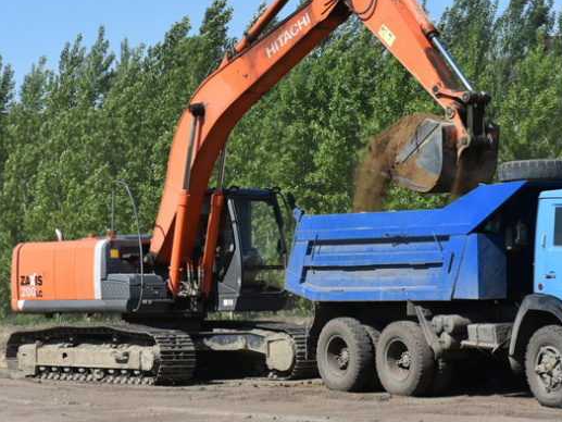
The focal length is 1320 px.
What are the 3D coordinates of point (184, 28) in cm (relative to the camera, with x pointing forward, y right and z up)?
(4866, -353, 667)

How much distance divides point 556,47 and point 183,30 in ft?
44.7

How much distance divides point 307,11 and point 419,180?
12.5 feet

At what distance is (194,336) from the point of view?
72.4 ft

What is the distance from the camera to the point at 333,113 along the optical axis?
31.0 m

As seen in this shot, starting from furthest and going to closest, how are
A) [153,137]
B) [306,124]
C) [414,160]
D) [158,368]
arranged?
[153,137] → [306,124] → [158,368] → [414,160]

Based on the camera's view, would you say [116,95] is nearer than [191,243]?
No

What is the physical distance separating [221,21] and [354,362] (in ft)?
92.2

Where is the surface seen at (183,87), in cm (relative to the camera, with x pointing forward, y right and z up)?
(3635, -267, 338)

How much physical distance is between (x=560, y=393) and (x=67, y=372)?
1057cm

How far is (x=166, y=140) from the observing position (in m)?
35.2

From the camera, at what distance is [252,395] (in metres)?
19.4

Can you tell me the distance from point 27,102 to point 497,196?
42.1 metres

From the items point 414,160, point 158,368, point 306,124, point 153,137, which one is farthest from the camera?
point 153,137

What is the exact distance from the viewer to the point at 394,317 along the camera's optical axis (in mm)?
18851

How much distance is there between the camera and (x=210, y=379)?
22.8m

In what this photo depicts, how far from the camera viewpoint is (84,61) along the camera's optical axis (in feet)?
194

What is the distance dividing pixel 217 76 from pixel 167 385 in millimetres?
5034

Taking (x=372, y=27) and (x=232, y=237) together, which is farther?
(x=232, y=237)

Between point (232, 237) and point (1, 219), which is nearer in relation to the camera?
point (232, 237)

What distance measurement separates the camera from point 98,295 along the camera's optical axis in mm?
22197

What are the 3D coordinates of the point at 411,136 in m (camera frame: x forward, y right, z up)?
(17.07, 1.69, 0.97)

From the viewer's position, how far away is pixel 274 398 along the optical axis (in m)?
18.9
